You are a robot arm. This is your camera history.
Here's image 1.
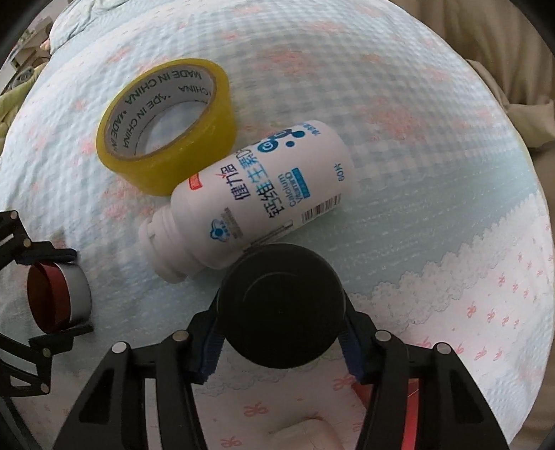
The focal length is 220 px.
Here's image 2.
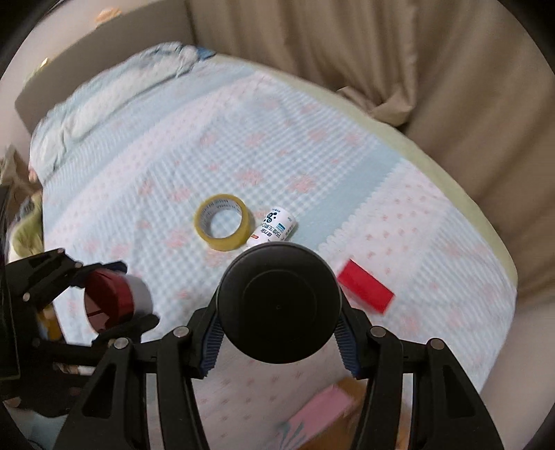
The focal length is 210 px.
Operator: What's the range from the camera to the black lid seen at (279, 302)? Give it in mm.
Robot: 84
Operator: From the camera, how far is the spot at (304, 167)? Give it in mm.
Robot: 432
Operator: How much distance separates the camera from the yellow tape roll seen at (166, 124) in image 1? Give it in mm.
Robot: 130
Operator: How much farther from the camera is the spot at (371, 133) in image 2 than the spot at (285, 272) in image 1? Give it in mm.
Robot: 401
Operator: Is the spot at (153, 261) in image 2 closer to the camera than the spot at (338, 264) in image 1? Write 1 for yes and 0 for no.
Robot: 0
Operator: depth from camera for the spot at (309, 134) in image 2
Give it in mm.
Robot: 473
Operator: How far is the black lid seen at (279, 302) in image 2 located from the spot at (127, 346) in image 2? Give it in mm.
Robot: 67
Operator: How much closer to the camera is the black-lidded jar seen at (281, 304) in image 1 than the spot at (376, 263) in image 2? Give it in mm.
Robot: 271
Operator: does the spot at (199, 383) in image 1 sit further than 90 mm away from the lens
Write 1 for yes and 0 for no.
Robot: 0
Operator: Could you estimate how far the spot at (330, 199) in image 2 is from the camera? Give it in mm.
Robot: 402
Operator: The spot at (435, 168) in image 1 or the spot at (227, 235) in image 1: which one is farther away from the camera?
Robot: spot at (435, 168) in image 1
